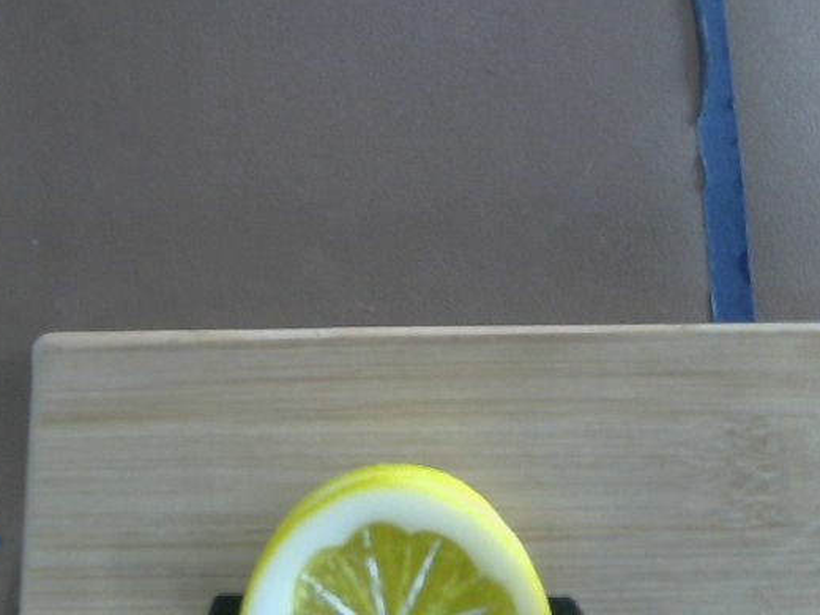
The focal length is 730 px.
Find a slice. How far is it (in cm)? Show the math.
Pixel: (398, 560)
Opposite edges: (270, 539), (519, 539)
Apparent size = 519 - 270 = 249 px
Actual size ~ 4.3 cm
Distance = focal length * actual size / apparent size = 730 * 4.3 / 249 = 12.6 cm
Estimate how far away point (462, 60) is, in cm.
18.9
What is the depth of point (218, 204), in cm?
18.5
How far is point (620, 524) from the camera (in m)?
0.157
